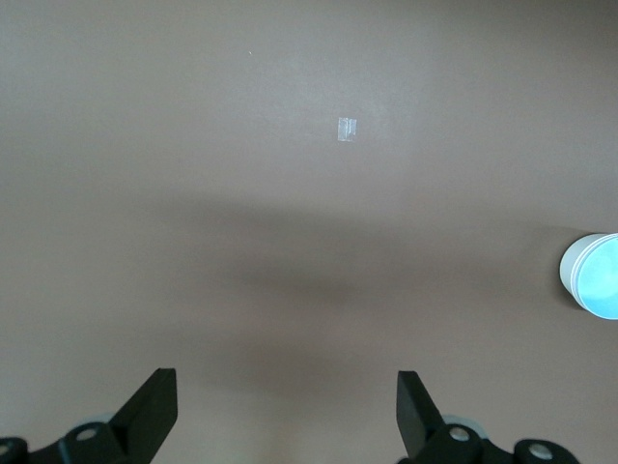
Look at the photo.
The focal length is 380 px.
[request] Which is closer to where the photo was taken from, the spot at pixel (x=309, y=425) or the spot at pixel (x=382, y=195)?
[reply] The spot at pixel (x=382, y=195).
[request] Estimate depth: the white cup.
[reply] About 520 mm.
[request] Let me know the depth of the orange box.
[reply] Can't see any orange box.
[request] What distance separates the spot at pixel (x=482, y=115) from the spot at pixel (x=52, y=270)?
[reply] About 668 mm.
